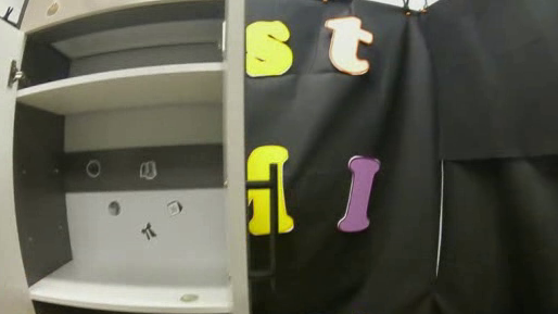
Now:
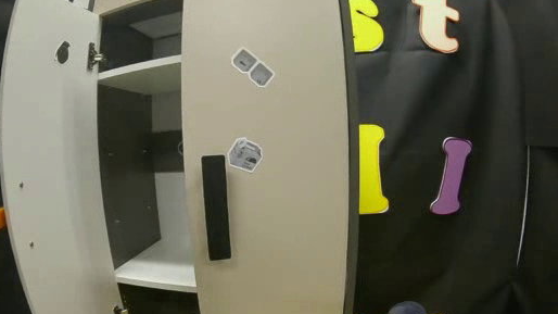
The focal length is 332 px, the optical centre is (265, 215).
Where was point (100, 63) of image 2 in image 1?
[20, 81]
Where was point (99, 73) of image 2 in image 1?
[18, 90]
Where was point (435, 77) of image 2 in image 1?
[344, 98]
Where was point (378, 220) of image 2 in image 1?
[284, 239]
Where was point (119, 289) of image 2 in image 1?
[34, 307]
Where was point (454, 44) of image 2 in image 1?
[364, 65]
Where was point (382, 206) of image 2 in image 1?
[288, 226]
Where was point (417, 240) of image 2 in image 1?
[326, 258]
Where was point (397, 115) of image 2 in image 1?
[302, 136]
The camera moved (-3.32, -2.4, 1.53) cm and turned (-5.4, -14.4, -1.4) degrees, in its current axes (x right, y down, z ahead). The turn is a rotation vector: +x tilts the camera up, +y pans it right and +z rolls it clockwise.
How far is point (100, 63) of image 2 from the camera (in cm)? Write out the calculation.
In image 1: (20, 81)
Lens distortion: too large to triangulate
Depth by eye ≈ 57.1 cm
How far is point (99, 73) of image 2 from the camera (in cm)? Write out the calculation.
In image 1: (18, 90)
Lens distortion: too large to triangulate
Depth by eye ≈ 57.5 cm
